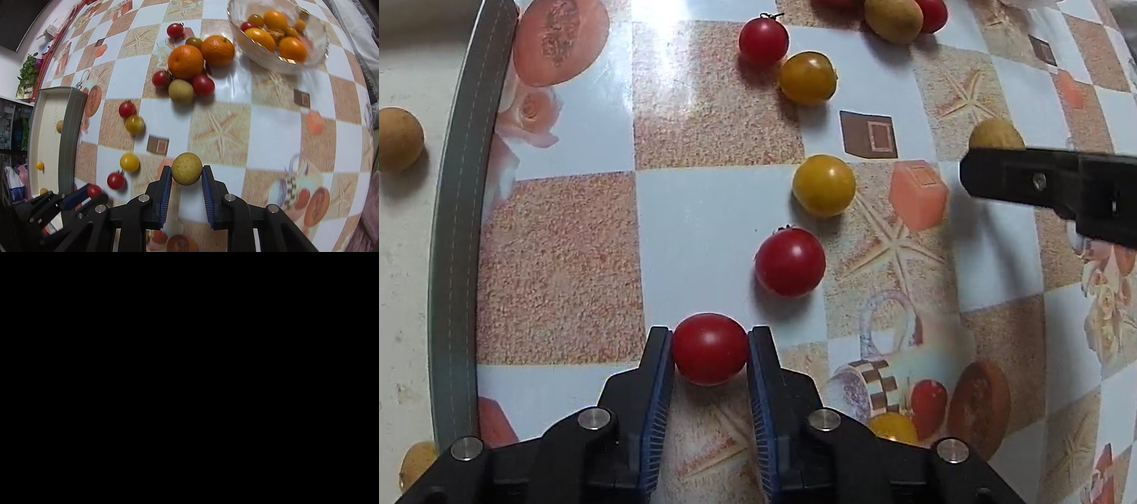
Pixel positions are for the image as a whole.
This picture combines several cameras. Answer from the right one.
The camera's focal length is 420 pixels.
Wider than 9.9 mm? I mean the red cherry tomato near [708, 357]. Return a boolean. True
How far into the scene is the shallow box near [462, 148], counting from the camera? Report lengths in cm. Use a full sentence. The estimated depth of the shallow box near [462, 148] from the camera is 11.4 cm.
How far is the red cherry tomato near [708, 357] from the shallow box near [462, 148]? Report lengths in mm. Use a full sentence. From the red cherry tomato near [708, 357] to the shallow box near [462, 148] it is 98 mm.
